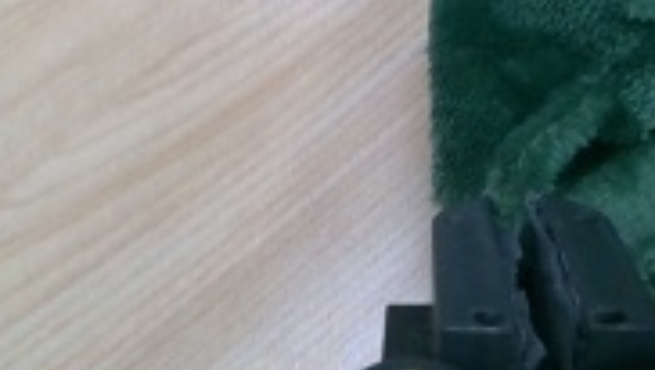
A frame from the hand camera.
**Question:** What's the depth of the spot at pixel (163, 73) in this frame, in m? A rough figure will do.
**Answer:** About 0.18 m.

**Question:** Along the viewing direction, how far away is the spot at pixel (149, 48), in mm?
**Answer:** Estimated at 188 mm.

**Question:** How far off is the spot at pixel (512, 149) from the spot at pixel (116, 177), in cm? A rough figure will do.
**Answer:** The distance is about 10 cm.

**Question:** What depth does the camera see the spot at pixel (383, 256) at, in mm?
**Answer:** I'd say 157 mm.

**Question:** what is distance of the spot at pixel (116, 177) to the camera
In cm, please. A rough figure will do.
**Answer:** Depth: 17 cm.

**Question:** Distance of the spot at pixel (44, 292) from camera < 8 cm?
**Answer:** No.

